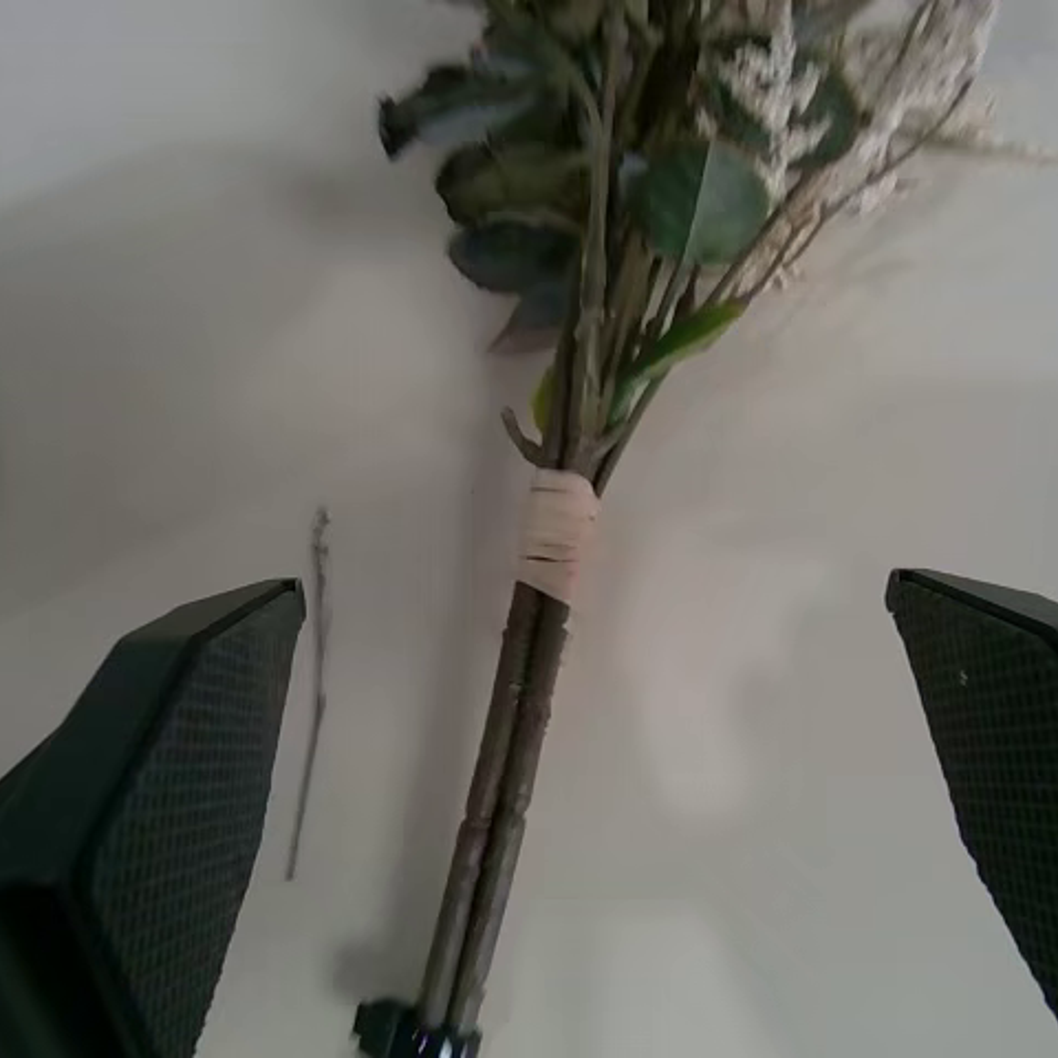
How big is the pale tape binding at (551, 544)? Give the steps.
Real size ≈ 2.3 cm
Endpoints: (539, 588), (572, 472)
Size in the image = √((572 - 539)² + (588 - 472)²) = 121 px
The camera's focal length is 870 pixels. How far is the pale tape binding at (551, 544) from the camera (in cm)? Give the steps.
Depth = focal length · real size / size in the image = 870 · 2.3 / 121 = 16.5 cm
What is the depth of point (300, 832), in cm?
16.3
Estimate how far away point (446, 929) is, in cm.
14.7
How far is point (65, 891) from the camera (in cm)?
5.6
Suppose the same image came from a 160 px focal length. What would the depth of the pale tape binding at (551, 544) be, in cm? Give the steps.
Depth = focal length · real size / size in the image = 160 · 2.3 / 121 = 3.0 cm
